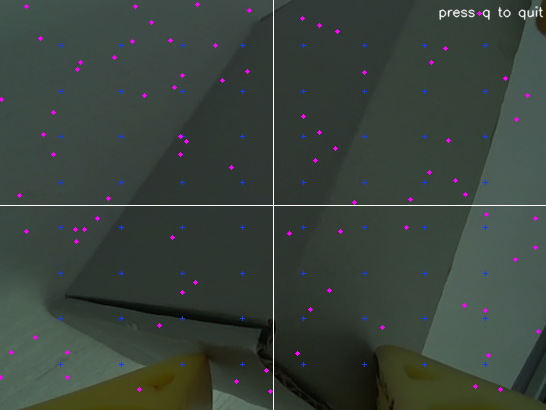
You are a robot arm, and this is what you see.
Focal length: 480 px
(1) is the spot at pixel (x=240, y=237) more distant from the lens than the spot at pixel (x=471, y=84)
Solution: Nope
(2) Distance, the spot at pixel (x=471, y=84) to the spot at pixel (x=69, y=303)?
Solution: I'd say 13.3 centimetres.
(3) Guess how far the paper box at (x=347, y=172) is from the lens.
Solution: 9.7 centimetres from the camera.
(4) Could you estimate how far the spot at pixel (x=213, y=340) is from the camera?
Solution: It's roughly 8.7 centimetres from the lens.
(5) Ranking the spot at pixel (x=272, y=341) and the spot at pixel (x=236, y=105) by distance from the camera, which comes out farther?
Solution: The spot at pixel (x=236, y=105), it's more distant.
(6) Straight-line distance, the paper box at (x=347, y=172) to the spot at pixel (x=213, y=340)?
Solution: Close to 4.1 centimetres.
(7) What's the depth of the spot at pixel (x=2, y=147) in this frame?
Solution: Around 14.7 centimetres.
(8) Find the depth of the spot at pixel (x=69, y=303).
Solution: Roughly 14.7 centimetres from the viewpoint.
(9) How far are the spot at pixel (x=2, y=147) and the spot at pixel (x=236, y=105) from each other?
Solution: roughly 7.4 centimetres
